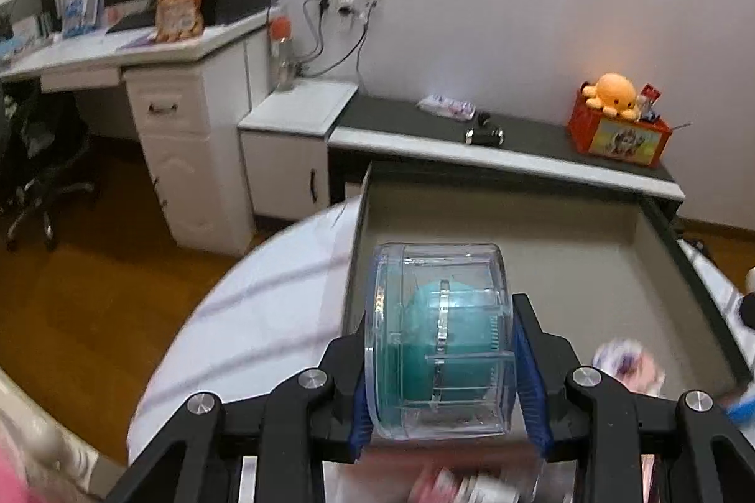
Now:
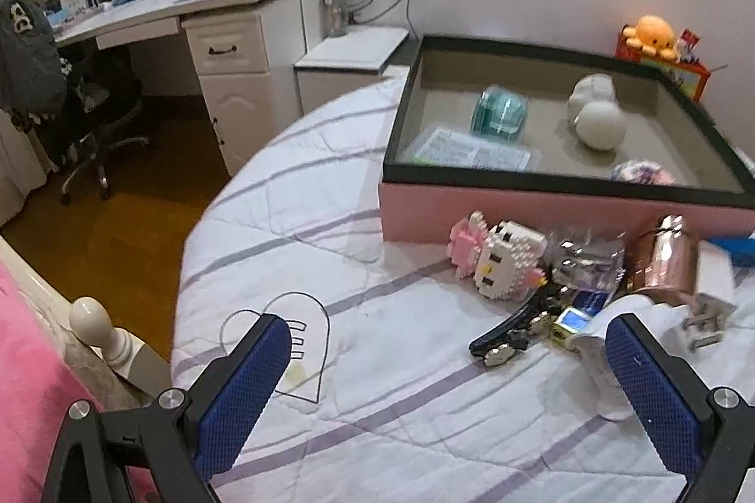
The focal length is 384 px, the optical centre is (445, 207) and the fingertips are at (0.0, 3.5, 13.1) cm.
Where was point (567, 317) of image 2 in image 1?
out of view
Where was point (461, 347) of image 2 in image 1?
out of view
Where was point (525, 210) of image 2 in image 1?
[491, 457]
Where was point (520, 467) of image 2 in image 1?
out of view
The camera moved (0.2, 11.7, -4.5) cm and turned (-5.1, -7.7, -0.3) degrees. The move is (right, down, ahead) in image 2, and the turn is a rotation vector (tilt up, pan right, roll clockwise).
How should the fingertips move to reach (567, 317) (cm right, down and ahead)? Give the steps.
In image 1: out of view, so can't triangulate
Depth by eye: about 19.6 cm
Right of the camera: about 6.7 cm
Down from the camera: about 6.0 cm
Offset = (right, down, depth) - fingertips = (6.7, 6.0, 19.6) - (0.0, 3.5, 13.1) = (6.7, 2.5, 6.5) cm
Between the fingers? no
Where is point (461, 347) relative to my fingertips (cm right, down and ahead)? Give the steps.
In image 1: out of view, so can't triangulate
Depth by eye: about 19.1 cm
Right of the camera: about 0.8 cm
Down from the camera: about 7.3 cm
Offset = (right, down, depth) - fingertips = (0.8, 7.3, 19.1) - (0.0, 3.5, 13.1) = (0.8, 3.8, 6.0) cm
Between the fingers? no
